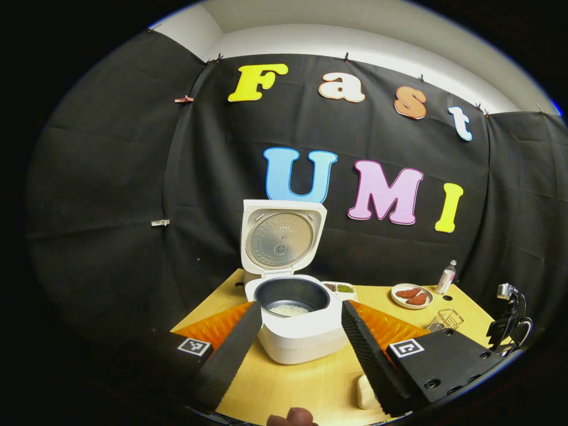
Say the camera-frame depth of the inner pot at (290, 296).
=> 21.3 inches.
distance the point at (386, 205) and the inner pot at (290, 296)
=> 23.7 inches.
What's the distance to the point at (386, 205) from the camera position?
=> 30.1 inches.
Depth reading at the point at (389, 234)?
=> 30.5 inches.
